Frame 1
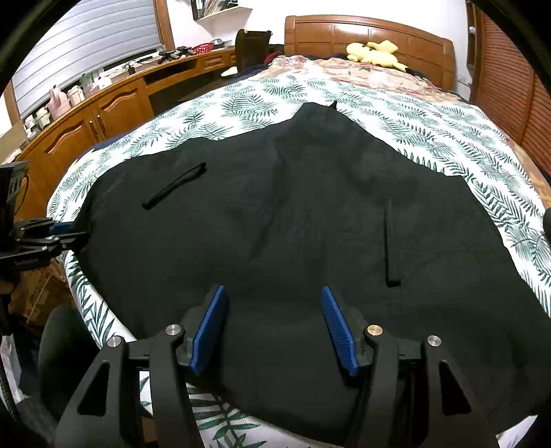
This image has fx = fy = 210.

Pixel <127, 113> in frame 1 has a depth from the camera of 816 millimeters.
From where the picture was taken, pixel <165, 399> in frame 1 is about 41 millimeters away.
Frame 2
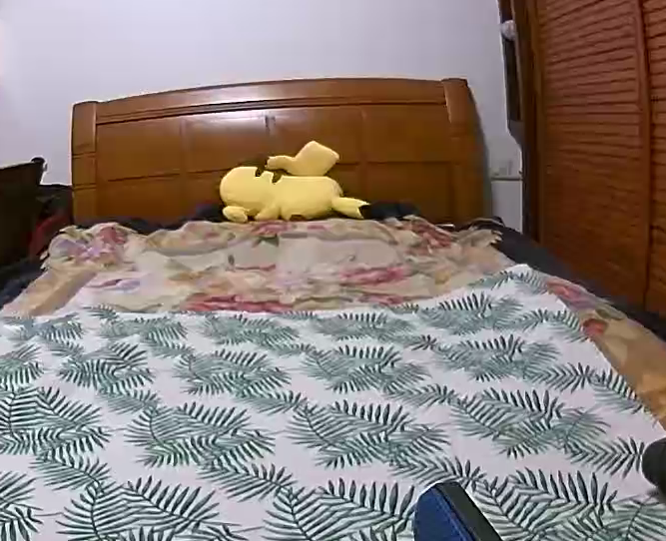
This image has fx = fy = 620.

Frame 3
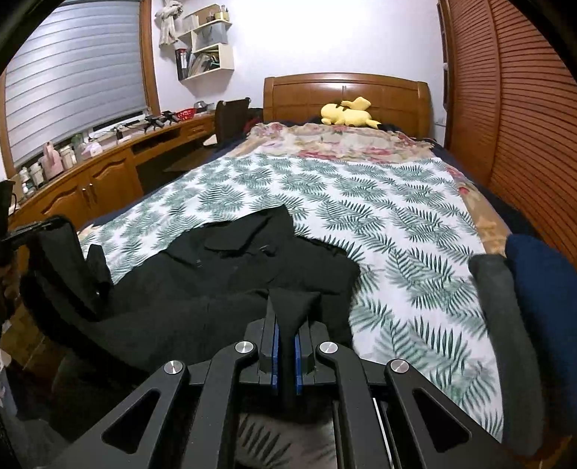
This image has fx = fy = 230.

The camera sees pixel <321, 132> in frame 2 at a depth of 2224 millimeters.
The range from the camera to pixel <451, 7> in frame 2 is 2236 millimeters.
